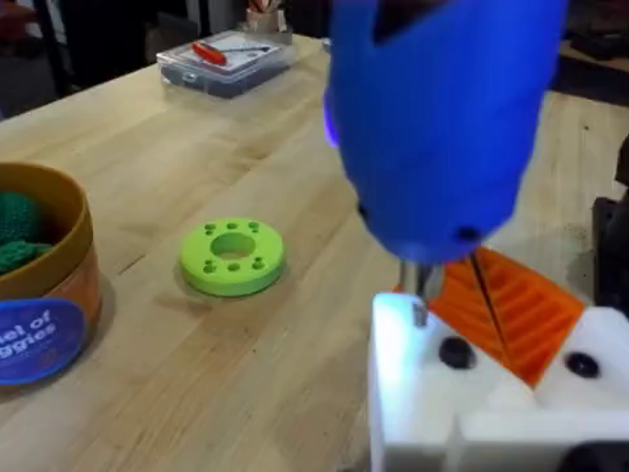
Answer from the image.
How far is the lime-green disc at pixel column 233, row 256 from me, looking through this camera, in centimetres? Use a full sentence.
The lime-green disc at pixel column 233, row 256 has a depth from the camera of 42.8 cm.
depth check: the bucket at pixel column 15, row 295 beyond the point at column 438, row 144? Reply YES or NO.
YES.
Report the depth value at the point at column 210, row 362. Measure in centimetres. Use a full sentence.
Along the camera's viewing axis, the point at column 210, row 362 is 34.1 cm out.
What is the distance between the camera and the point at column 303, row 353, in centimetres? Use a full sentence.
The camera is separated from the point at column 303, row 353 by 35.1 cm.
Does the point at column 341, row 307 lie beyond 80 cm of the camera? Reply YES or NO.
NO.
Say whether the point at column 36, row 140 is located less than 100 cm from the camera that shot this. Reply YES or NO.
YES.
